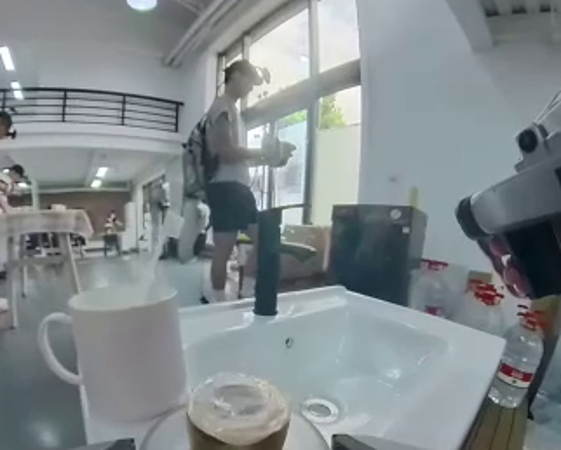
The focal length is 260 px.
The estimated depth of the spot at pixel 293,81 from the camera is 13 feet.
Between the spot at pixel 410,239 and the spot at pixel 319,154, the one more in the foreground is the spot at pixel 410,239.
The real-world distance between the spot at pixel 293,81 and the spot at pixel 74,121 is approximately 14 feet.
